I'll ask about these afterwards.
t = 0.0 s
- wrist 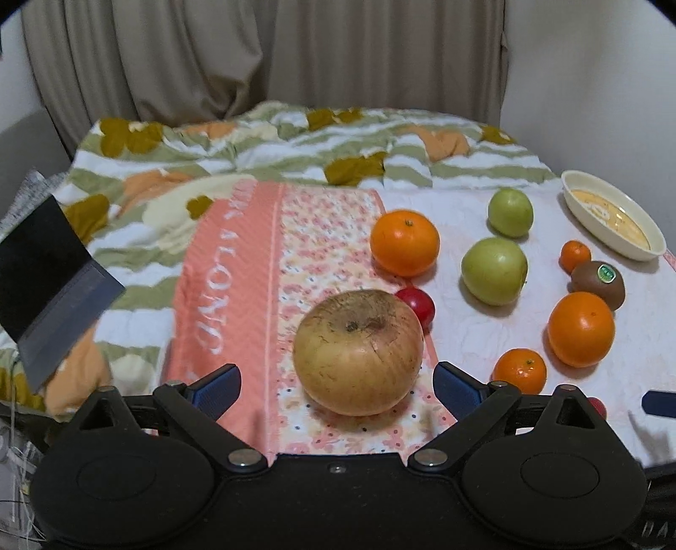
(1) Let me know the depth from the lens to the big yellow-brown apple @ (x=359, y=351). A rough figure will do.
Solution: About 0.15 meters
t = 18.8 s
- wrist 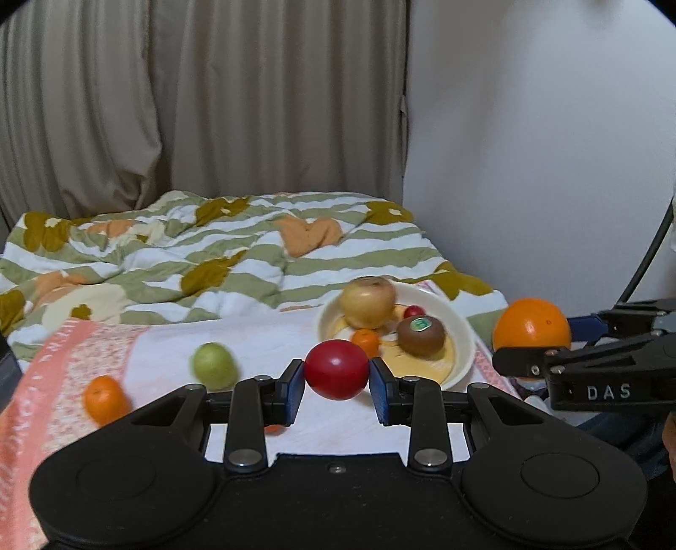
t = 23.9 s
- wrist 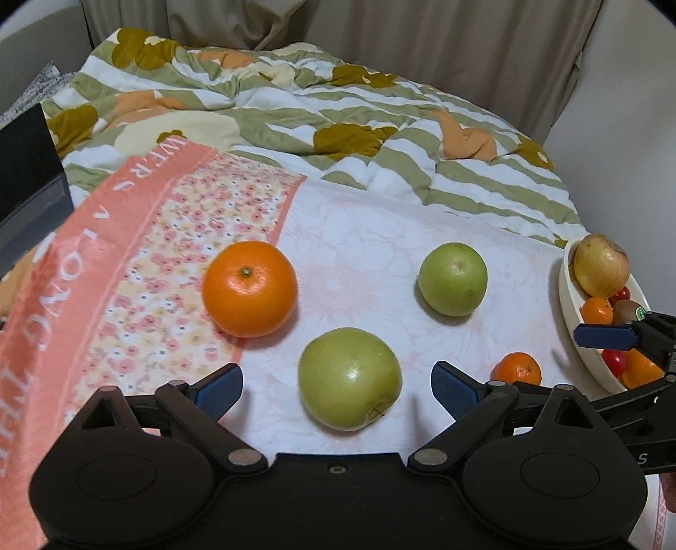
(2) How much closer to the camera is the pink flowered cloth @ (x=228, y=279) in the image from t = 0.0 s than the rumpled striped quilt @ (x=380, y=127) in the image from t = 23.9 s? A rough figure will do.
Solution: 0.45 meters
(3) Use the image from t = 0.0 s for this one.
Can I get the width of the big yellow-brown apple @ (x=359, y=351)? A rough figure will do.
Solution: About 0.07 meters
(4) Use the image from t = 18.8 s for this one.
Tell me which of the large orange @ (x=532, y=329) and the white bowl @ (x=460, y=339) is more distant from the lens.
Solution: The white bowl
